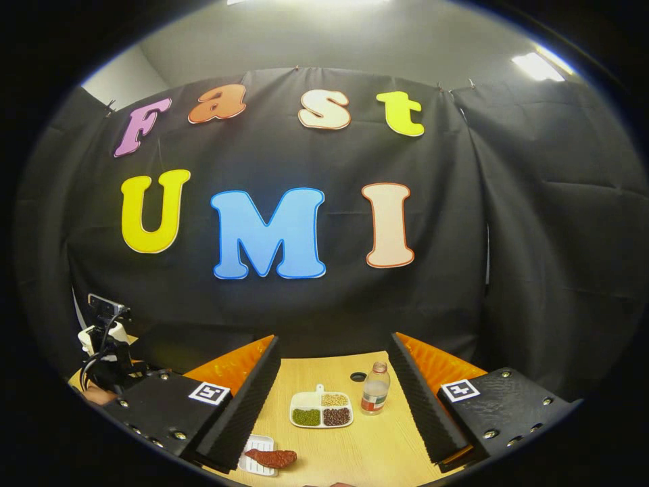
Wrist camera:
Compared with the bottle located at column 375, row 395, is pixel column 372, row 360 farther from the camera? Write 1 for yes and 0 for no. Answer: 1
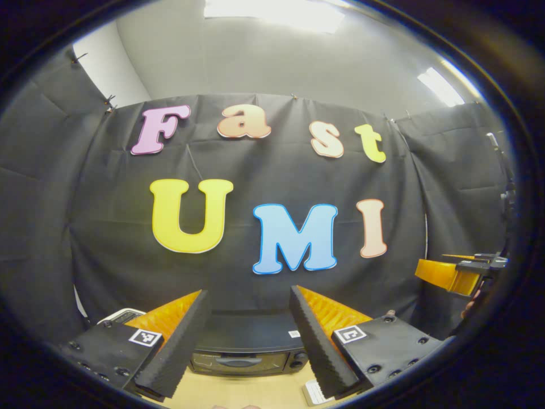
Compared with the white toaster located at column 122, row 314, is pixel column 343, row 240 farther from the camera? Write 1 for yes and 0 for no. Answer: 1
